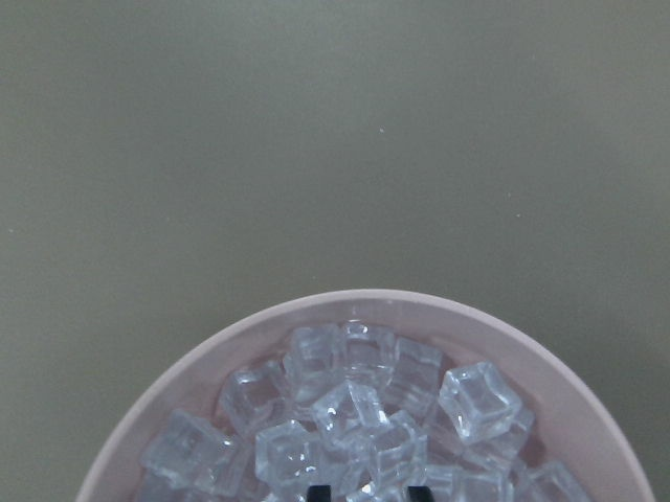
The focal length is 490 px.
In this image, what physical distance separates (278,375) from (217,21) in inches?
8.41

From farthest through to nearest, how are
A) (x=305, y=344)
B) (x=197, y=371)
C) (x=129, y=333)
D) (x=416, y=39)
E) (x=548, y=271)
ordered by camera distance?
(x=416, y=39) > (x=548, y=271) > (x=129, y=333) > (x=305, y=344) > (x=197, y=371)

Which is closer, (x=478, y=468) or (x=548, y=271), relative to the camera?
(x=478, y=468)

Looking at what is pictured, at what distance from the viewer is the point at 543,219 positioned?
0.927ft

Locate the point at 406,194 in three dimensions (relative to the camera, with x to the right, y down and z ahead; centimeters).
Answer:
(4.1, -3.4, 27.8)

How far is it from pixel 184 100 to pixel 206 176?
47mm

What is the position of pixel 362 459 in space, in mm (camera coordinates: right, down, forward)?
(11, 83, 197)

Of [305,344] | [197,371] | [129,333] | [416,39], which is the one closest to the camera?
[197,371]

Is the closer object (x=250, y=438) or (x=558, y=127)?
(x=250, y=438)

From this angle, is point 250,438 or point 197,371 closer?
point 197,371

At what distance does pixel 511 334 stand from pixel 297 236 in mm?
133

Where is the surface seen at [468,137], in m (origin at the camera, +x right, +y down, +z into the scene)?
(0.079, -0.069, 0.288)

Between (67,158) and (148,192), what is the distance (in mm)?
48

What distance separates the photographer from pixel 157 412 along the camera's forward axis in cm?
16.7

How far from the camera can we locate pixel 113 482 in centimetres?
16.1

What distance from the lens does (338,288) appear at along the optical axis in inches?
10.41

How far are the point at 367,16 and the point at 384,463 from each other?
0.25 m

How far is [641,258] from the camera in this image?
0.930ft

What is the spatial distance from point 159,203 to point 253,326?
13.2 cm

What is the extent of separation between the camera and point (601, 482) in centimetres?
18.1

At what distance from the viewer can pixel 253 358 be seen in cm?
19.4

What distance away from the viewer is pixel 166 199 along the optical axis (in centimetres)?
26.5

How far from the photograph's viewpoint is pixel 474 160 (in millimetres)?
286
